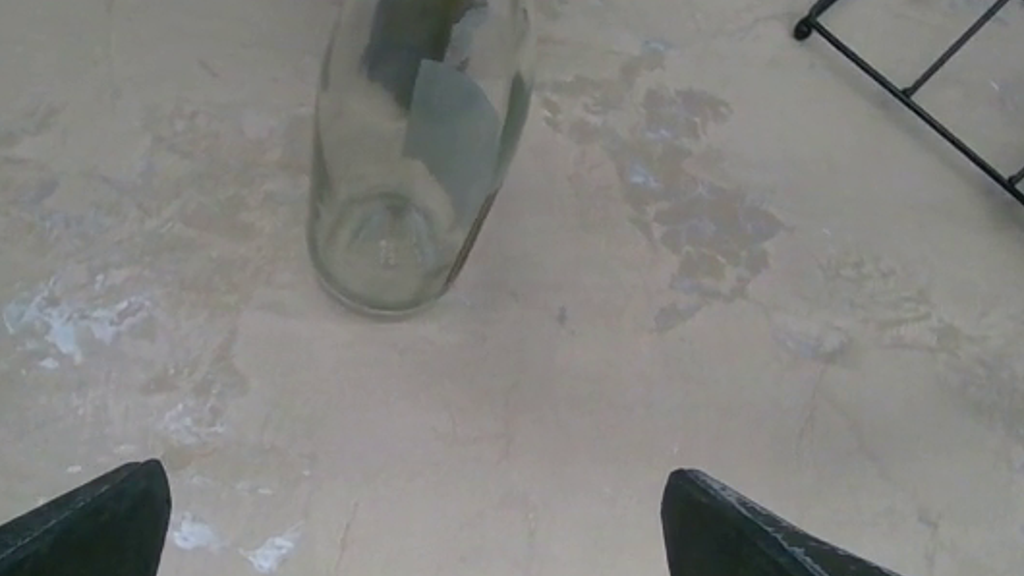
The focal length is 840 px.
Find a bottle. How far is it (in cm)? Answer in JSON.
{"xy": [424, 76], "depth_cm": 27.6}
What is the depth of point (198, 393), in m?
0.40
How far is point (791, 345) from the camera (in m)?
0.47
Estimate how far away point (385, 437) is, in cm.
40.9
